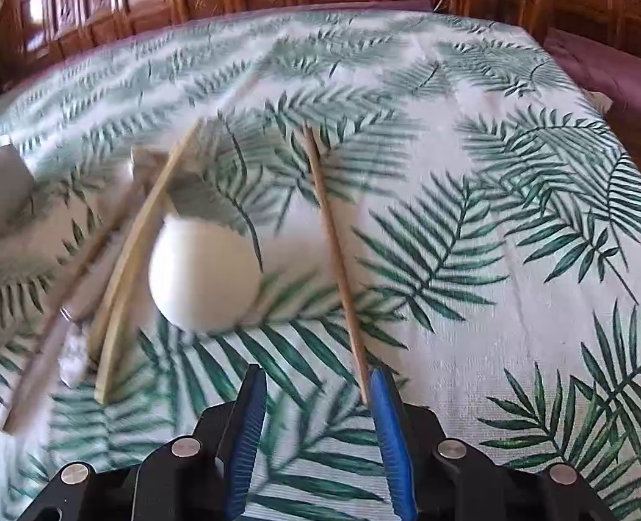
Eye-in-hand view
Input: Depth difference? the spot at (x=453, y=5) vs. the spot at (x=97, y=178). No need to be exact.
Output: 443 millimetres
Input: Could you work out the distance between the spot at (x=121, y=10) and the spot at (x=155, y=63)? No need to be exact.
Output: 1100 millimetres
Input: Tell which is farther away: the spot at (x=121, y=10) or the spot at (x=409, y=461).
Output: the spot at (x=121, y=10)
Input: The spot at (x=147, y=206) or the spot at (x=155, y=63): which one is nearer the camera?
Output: the spot at (x=147, y=206)
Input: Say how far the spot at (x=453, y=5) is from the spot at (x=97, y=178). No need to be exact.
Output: 864 millimetres
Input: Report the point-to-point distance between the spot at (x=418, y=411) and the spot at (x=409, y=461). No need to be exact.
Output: 23 millimetres
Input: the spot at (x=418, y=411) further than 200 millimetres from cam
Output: no
